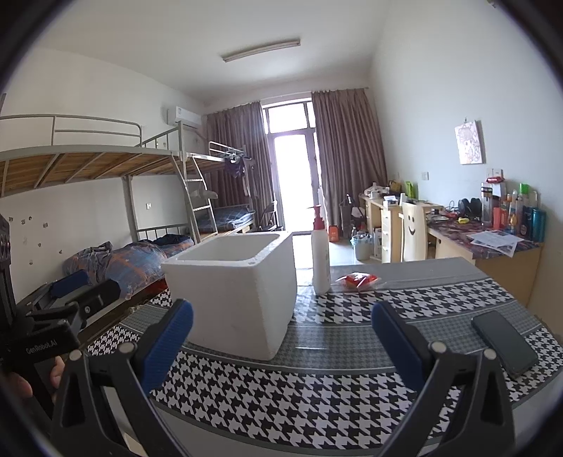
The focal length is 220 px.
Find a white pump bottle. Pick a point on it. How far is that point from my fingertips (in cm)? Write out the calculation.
Where the fingertips would meet: pixel (283, 298), depth ≈ 12.9 cm
White pump bottle: pixel (321, 260), depth ≈ 46.0 cm
Ahead = object depth - fingertip depth = 46.0 - 12.9 = 33.1 cm
Right of the fingertips ≈ 8.4 cm
Down from the fingertips ≈ 0.9 cm
Distance = sqrt(ahead^2 + right^2 + down^2) = sqrt(33.1^2 + 8.4^2 + 0.9^2) = 34.2 cm
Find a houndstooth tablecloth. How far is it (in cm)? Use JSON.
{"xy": [282, 404], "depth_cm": 20.9}
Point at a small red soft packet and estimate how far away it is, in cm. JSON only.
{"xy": [359, 281], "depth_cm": 46.9}
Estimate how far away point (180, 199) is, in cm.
330.1
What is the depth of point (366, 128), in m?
3.312
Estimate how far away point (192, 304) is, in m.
0.298
